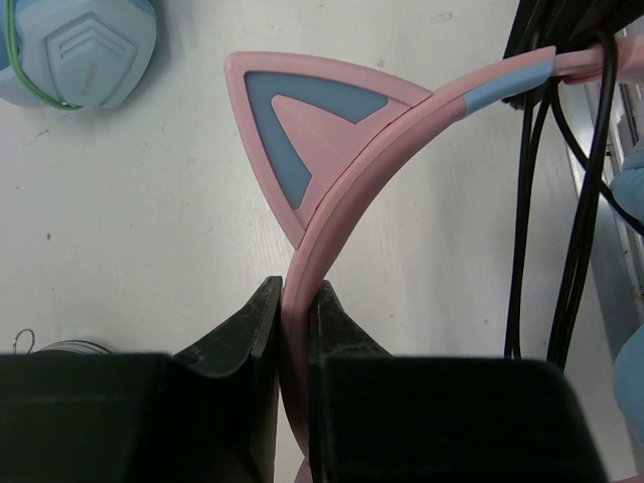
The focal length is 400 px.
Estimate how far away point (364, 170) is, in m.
0.104
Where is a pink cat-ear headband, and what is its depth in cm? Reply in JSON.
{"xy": [329, 128], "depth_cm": 10.4}
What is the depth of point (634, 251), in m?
0.244
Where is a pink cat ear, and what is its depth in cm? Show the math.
Pixel: (307, 111)
Edges: (233, 54), (352, 160)
Size in the image = sqrt((352 - 233)^2 + (160 - 54)^2) = 159 px
Actual size: about 4.0 cm
Depth = focal length * actual size / size in the image = 400 * 4.0 / 159 = 10.1 cm
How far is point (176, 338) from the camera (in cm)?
36.3
